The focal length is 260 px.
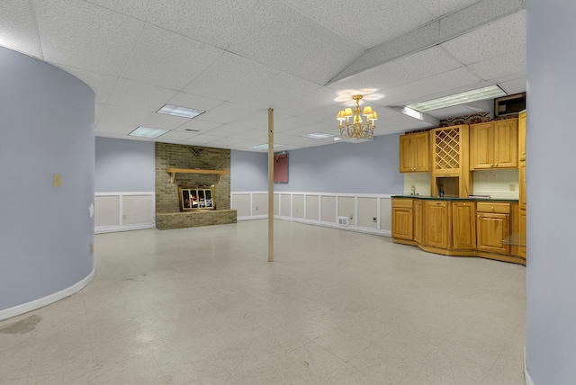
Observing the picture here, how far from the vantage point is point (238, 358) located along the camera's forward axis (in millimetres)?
1950

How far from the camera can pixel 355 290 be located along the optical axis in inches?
129

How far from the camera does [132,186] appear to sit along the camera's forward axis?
25.5 feet

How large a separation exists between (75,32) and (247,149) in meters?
7.52

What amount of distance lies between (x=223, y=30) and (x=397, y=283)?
3.53 m

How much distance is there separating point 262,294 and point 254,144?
617cm

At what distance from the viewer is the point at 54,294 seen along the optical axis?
115 inches

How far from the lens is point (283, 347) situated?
2.08 metres

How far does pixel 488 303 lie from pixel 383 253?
7.39 feet

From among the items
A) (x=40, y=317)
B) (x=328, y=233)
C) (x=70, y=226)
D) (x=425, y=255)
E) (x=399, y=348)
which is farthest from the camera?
(x=328, y=233)

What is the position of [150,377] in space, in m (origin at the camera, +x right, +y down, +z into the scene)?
(-0.91, 1.23, 1.75)

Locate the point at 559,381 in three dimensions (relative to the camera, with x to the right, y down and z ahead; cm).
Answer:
(130, 91, 127)

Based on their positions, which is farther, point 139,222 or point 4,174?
point 139,222

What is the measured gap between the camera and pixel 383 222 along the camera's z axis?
711 cm

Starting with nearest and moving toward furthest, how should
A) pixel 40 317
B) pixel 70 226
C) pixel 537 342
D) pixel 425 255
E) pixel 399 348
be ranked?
pixel 537 342
pixel 399 348
pixel 40 317
pixel 70 226
pixel 425 255

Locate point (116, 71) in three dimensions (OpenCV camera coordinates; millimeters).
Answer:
(-2053, -1450, 3156)

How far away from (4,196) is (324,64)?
356 centimetres

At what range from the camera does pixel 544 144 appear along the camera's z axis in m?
1.46

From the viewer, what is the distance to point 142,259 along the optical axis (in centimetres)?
466

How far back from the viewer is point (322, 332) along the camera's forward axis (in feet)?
7.55

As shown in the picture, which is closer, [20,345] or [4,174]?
[20,345]

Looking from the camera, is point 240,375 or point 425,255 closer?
point 240,375

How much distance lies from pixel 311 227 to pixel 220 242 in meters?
3.37
